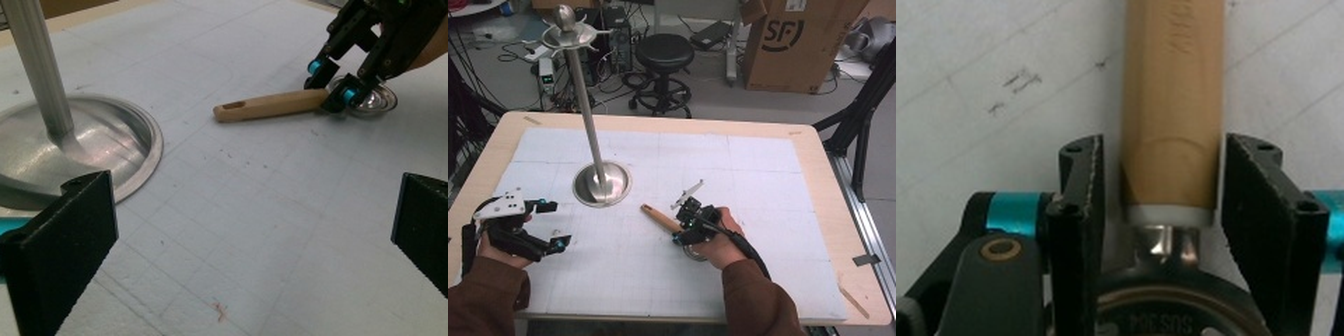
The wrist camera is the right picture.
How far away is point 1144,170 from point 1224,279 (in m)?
0.027

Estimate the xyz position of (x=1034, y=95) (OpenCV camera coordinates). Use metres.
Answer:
(-0.022, -0.018, 0.117)

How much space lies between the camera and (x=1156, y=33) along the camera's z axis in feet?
0.307

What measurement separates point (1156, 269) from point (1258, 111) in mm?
51

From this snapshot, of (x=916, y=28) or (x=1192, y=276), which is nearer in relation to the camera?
(x=1192, y=276)

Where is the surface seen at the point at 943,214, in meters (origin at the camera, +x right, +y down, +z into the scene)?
(-0.043, 0.011, 0.113)

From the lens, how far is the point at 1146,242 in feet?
0.303

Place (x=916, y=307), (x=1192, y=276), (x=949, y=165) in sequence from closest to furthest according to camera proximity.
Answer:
(x=916, y=307)
(x=1192, y=276)
(x=949, y=165)

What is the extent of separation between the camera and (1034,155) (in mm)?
115

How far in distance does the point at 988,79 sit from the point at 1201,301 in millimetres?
75

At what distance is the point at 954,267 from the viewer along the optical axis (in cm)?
7.2

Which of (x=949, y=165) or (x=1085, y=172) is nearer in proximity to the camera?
(x=1085, y=172)

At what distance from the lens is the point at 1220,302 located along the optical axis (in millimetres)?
89

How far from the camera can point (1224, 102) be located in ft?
0.370

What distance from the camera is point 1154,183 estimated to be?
0.093 meters

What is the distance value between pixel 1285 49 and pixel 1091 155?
63mm

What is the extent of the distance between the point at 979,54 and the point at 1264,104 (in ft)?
0.244

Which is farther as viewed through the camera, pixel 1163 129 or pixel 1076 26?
pixel 1076 26

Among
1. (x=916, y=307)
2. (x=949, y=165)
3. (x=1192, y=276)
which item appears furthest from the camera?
(x=949, y=165)

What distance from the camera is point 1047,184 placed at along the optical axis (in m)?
0.113

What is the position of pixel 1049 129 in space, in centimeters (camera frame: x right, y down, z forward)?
(-1.8, -1.0, 11.6)

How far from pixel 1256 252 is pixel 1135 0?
0.183ft

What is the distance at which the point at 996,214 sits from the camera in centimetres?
7.9
